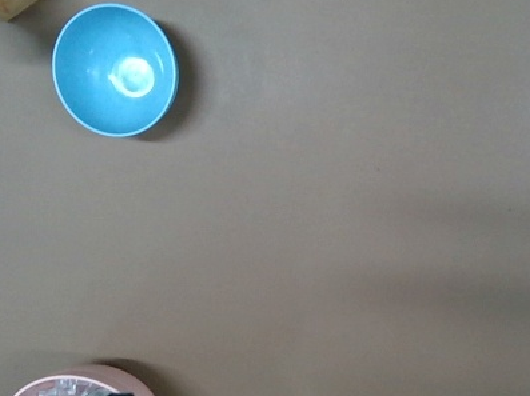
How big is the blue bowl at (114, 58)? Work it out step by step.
Actual size ~ 13.4 cm
Edge pixels: (71, 113), (157, 26)
Size in pixels = sqrt((157 - 71)**2 + (113 - 26)**2) = 122 px
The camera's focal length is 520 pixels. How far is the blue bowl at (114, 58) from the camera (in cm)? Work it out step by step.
Depth = focal length * actual size / size in pixels = 520 * 13.4 / 122 = 57.1 cm
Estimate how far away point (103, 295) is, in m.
0.648
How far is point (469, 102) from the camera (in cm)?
57.4
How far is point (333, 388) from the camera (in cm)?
65.1
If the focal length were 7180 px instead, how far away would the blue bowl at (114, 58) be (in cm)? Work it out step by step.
Depth = focal length * actual size / size in pixels = 7180 * 13.4 / 122 = 788.6 cm
